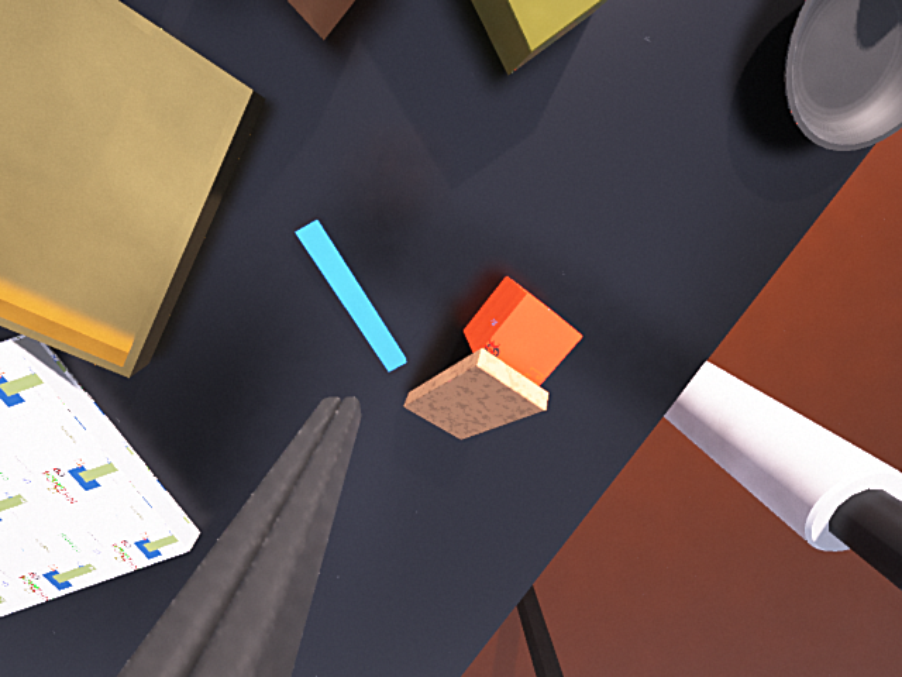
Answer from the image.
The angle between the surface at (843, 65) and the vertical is 90°.
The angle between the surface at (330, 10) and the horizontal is 90°.
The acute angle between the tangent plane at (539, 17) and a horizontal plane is 0°.
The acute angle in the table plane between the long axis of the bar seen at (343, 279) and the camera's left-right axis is 63°.
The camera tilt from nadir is 23°.
